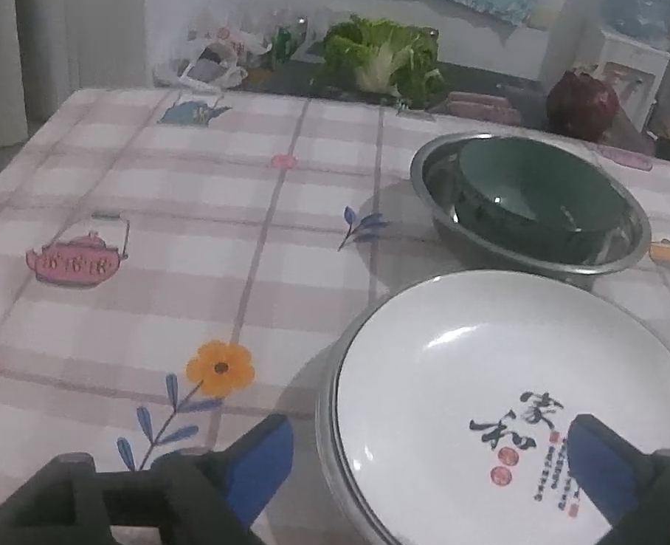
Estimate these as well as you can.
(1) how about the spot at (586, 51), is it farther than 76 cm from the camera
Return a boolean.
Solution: True
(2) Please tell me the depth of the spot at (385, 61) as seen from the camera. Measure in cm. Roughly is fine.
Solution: About 65 cm.
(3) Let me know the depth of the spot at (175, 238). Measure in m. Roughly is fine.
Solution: About 0.35 m.
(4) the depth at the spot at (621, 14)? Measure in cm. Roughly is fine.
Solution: About 159 cm.
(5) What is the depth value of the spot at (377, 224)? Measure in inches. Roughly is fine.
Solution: About 15 in.
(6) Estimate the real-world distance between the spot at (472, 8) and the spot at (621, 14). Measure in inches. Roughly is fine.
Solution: About 22 in.
